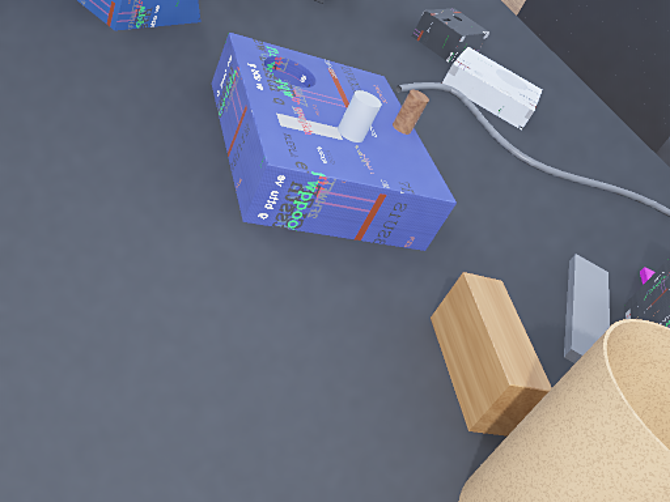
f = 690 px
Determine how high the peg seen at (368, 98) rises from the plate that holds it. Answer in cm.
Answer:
3 cm
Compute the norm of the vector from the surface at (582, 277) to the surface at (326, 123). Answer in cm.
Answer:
22 cm
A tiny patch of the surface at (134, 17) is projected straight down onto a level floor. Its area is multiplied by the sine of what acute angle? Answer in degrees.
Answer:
0°
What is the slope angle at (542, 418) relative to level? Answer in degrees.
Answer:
89°
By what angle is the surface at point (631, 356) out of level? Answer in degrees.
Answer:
90°
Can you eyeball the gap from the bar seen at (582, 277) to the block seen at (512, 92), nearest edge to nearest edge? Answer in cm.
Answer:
22 cm
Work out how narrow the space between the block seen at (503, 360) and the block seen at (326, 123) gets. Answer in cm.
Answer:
6 cm
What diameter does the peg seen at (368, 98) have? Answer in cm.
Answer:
2 cm
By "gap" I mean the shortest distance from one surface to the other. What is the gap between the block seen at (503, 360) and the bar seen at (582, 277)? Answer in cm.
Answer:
7 cm
